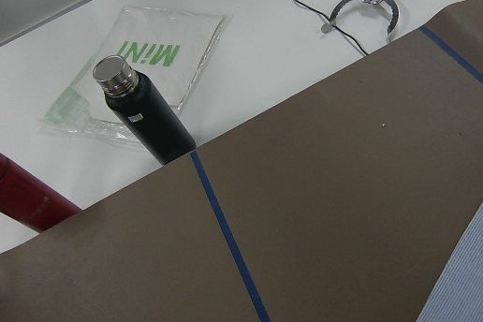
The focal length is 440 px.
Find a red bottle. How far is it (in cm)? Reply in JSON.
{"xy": [15, 192], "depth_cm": 59.2}
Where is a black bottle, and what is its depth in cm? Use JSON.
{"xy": [133, 98], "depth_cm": 60.6}
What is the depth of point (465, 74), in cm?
60.8
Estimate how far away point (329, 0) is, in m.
0.921
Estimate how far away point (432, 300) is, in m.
0.458
